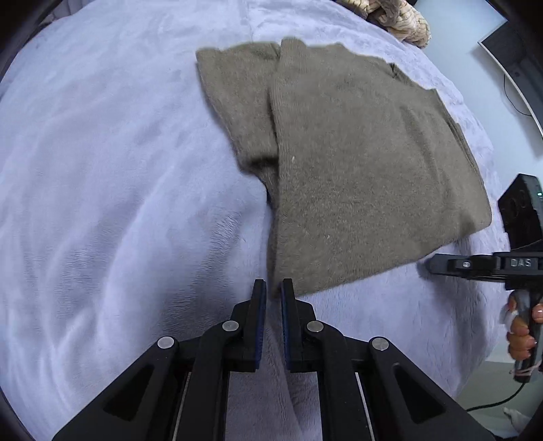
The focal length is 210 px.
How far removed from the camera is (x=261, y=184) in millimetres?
148

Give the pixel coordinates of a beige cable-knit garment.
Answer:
(399, 22)

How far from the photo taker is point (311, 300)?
5.53 inches

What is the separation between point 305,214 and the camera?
15.0 cm

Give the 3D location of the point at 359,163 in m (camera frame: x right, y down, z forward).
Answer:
(0.080, -0.061, 0.177)

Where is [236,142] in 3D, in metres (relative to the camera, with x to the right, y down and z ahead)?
(-0.027, -0.065, 0.144)

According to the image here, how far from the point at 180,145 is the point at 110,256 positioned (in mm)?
98

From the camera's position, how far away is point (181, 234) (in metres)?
0.124

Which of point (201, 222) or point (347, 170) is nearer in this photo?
point (201, 222)

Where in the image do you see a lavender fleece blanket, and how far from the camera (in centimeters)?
(118,203), 12.0 centimeters

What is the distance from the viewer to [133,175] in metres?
0.127

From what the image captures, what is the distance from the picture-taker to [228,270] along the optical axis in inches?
5.05

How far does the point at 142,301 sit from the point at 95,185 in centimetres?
9.6

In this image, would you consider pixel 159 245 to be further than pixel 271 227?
No

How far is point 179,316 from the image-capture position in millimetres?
111

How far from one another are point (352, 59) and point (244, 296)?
32.9 cm

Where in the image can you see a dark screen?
(505, 51)

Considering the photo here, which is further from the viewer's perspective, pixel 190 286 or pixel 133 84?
pixel 133 84

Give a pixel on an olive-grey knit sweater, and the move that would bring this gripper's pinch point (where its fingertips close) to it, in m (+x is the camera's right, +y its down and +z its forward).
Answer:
(356,163), offset (0.078, -0.096, 0.046)

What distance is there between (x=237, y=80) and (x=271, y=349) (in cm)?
22.8

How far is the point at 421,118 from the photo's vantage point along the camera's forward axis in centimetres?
24.5
